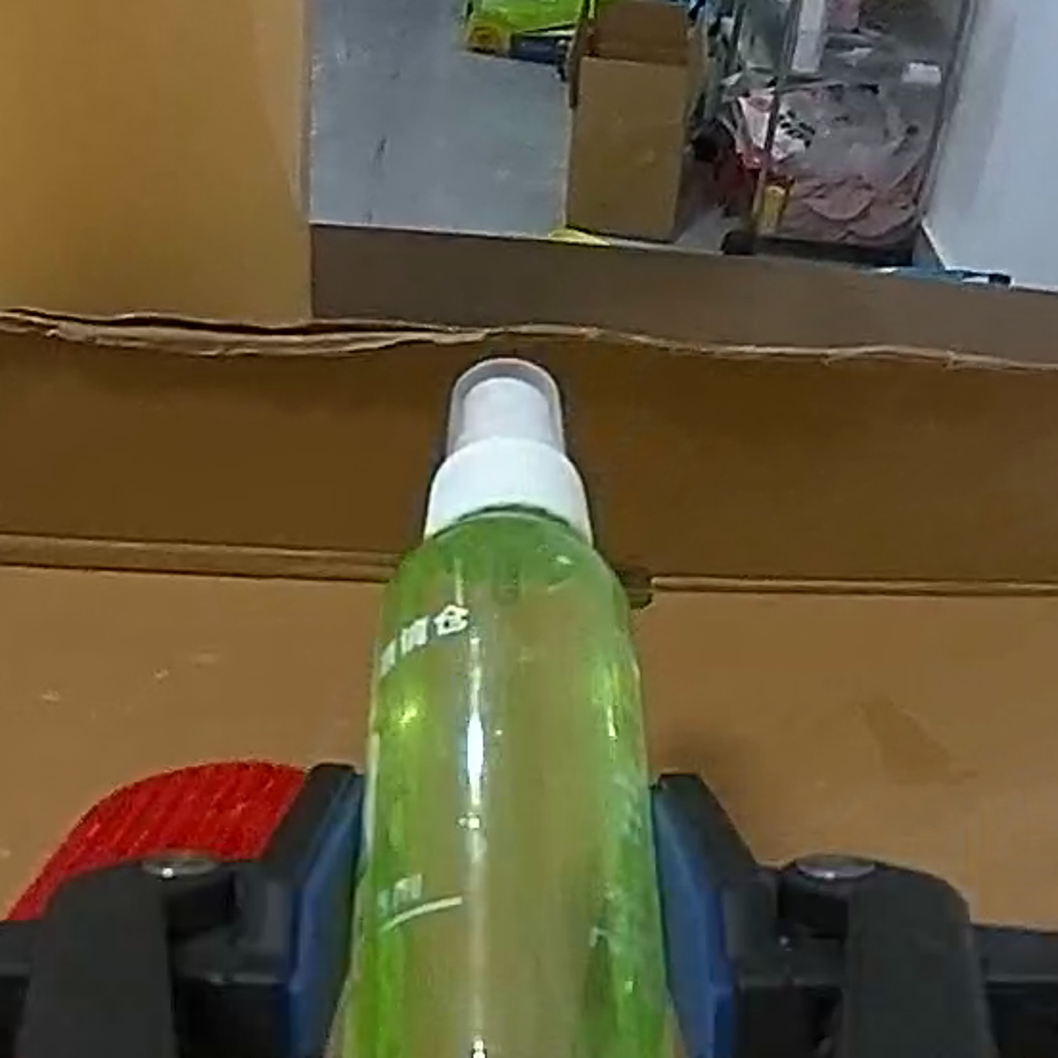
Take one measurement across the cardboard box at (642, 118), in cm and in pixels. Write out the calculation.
True size ≈ 16.7 cm
Opposite edges: (571, 108), (687, 125)
Size in the image = √((687 - 571)² + (125 - 108)²) = 117 px
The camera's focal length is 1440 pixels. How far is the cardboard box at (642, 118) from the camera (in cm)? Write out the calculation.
Depth = focal length × true size / size in the image = 1440 × 16.7 / 117 = 205.5 cm
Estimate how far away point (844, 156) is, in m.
2.006
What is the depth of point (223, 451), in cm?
31.0
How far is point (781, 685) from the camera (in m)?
0.319
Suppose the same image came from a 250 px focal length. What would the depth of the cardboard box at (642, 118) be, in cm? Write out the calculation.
Depth = focal length × true size / size in the image = 250 × 16.7 / 117 = 35.7 cm
